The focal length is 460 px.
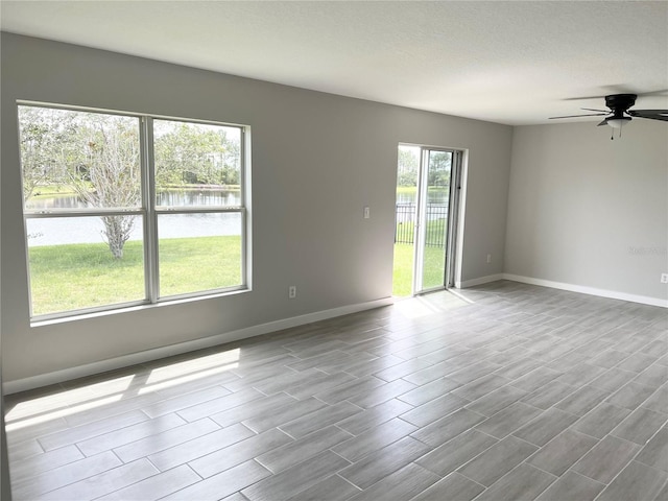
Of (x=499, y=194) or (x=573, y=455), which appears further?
(x=499, y=194)

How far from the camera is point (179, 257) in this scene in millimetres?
4074

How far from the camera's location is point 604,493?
7.70 feet

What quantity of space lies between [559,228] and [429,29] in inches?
203

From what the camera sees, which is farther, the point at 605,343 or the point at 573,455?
the point at 605,343

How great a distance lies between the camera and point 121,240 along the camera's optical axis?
12.3 ft

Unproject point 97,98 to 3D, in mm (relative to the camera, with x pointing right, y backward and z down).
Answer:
(-1730, -3400, -1111)

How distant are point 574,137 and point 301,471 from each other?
622 cm

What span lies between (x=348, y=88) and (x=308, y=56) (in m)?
1.18

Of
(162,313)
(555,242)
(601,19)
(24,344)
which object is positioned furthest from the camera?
(555,242)

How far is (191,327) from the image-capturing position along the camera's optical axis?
4117 mm

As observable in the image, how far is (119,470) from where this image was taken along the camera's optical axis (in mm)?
2434

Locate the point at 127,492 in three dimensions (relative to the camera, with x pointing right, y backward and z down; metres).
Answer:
(-1.00, -2.26, 1.18)

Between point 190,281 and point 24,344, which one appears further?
point 190,281

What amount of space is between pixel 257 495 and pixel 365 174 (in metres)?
3.76

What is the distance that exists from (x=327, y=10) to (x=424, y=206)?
415 cm

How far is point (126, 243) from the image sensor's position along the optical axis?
377 centimetres

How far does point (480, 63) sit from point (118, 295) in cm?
335

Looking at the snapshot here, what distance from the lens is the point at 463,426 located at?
2.97 m

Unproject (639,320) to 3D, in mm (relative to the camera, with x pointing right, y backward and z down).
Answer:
(3556, -5414, 821)

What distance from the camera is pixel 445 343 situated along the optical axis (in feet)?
14.7

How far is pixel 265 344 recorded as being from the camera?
14.2 feet

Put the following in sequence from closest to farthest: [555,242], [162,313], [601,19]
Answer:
1. [601,19]
2. [162,313]
3. [555,242]
